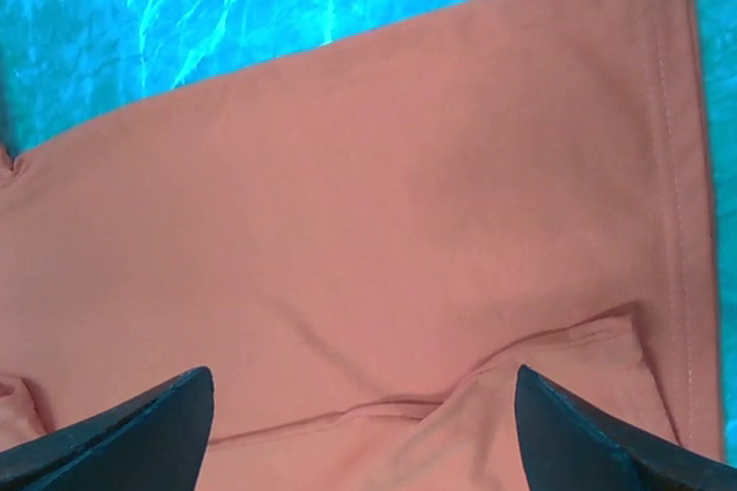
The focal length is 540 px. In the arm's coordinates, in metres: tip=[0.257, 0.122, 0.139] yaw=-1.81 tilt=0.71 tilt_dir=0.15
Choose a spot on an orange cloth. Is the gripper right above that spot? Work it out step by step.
Orange cloth: pixel (364, 224)
Going straight down, the gripper lands at: (452, 298)
Offset right in the image ≈ -0.047 m
Offset up in the image ≈ 0.035 m
Image right, in the arm's axes = (cos(yaw), sin(yaw)) = (cos(-1.81), sin(-1.81)) = (-0.237, -0.972)
Image up, in the arm's axes = (-sin(yaw), cos(yaw)) = (0.972, -0.237)
Move = offset right × image right + offset up × image up = -0.047 × (-0.237, -0.972) + 0.035 × (0.972, -0.237) = (0.045, 0.037) m
New position = tip + move = (0.257, 0.122) + (0.045, 0.037) = (0.302, 0.159) m
Distance to move = √(0.045² + 0.037²) = 0.058 m
Lined up (within 0.02 m)? 0.058 ≥ 0.02, so no
